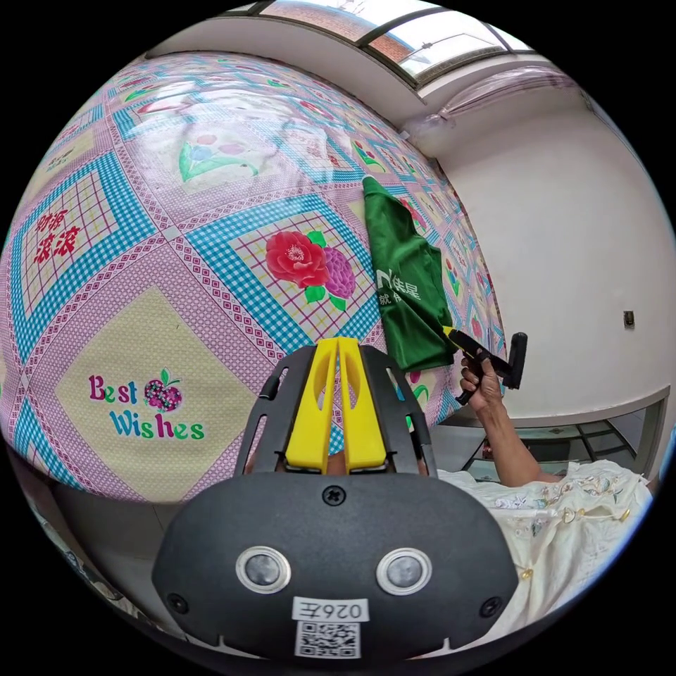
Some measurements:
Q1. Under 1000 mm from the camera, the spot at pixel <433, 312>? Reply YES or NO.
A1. YES

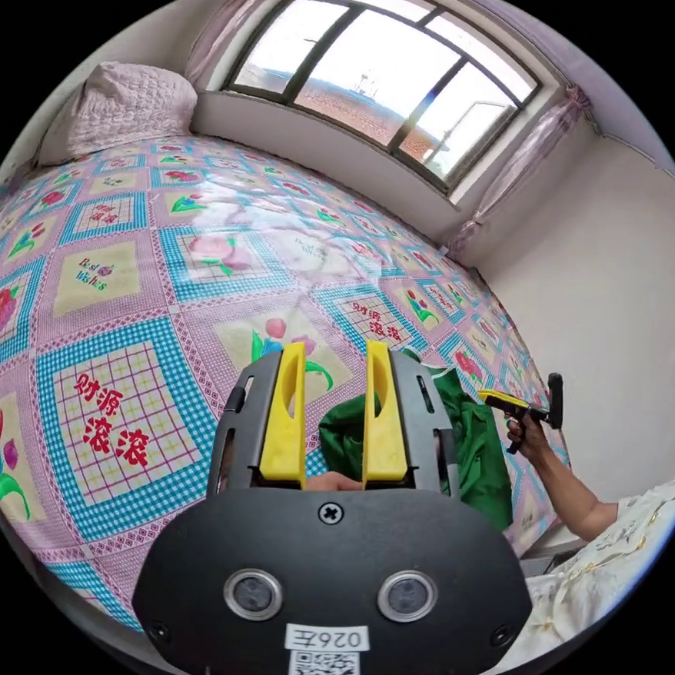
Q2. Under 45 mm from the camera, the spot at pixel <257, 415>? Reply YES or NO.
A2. NO

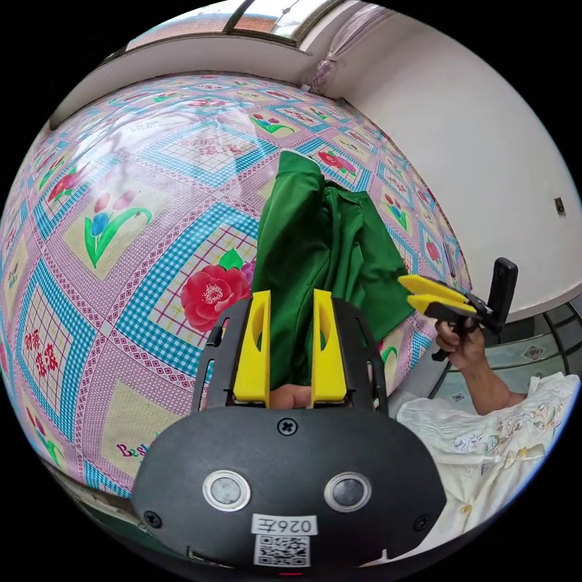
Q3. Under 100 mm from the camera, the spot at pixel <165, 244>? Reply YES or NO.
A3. NO

